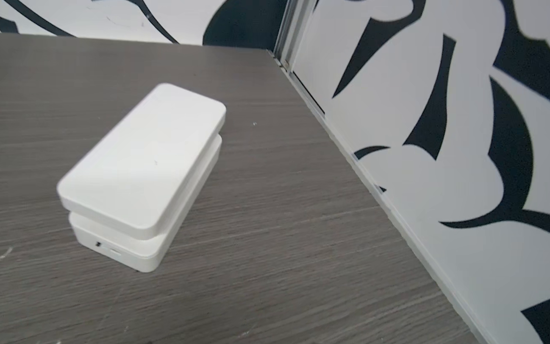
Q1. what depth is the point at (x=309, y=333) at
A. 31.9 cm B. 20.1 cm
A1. B

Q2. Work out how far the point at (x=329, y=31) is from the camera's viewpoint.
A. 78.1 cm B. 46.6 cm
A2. B

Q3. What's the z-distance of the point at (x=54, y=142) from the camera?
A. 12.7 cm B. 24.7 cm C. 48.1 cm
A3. B

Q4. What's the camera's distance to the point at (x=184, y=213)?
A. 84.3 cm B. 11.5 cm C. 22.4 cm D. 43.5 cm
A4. C

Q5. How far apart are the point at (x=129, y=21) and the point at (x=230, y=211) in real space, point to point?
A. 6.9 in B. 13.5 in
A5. B

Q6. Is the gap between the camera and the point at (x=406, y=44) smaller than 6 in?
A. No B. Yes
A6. A

